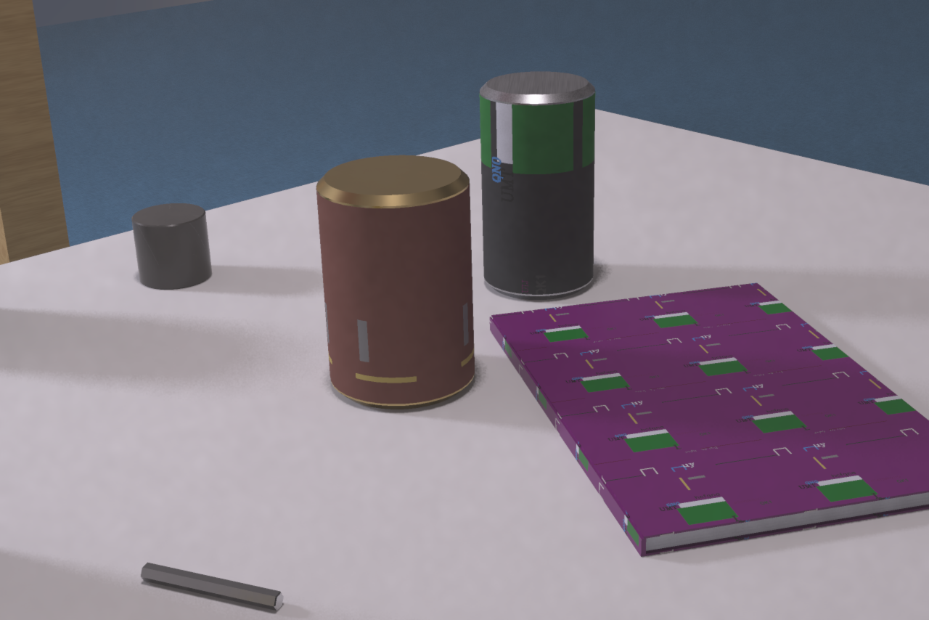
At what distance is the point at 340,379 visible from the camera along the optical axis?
0.652m

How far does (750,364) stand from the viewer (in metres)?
0.661

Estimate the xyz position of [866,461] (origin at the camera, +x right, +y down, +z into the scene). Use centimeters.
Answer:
(17.4, 6.5, 56.9)

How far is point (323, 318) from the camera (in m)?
0.755

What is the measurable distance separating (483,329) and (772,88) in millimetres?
3266

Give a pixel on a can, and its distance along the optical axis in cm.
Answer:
(538, 184), 74.0 cm

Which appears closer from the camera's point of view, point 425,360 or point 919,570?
point 919,570

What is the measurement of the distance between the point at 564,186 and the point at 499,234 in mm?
48

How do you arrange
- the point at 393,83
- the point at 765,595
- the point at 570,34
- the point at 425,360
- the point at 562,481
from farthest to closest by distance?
the point at 570,34
the point at 393,83
the point at 425,360
the point at 562,481
the point at 765,595

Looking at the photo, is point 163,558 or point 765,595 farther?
point 163,558

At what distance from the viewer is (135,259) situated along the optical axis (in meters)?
0.854

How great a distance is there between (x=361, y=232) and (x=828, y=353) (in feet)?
0.813

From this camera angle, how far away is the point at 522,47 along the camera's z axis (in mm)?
4449

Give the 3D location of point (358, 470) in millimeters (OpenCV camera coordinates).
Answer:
(-47, 72, 593)

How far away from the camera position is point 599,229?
88.4 centimetres

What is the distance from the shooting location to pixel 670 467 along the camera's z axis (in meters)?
0.569

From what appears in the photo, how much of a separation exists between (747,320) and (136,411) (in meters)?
0.324

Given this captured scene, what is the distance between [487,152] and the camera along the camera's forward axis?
751mm
